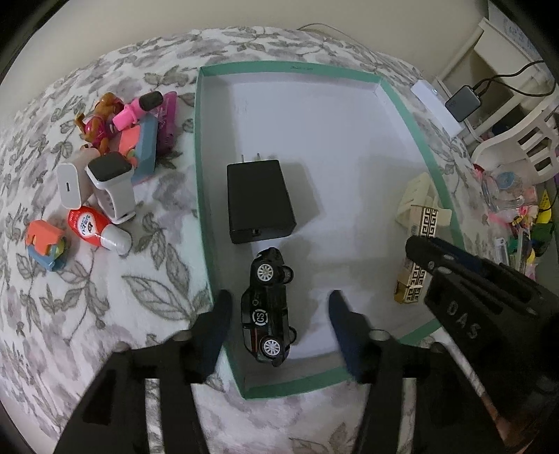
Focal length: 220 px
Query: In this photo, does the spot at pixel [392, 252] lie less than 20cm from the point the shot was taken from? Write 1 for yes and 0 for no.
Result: 1
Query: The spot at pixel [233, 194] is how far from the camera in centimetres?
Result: 13.4cm
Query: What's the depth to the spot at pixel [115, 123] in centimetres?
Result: 13.2cm
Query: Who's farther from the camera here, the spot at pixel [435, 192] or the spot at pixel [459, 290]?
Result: The spot at pixel [435, 192]
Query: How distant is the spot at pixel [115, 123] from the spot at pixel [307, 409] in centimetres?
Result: 29.8cm
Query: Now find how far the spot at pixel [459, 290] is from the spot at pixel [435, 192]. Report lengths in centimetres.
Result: 15.7cm
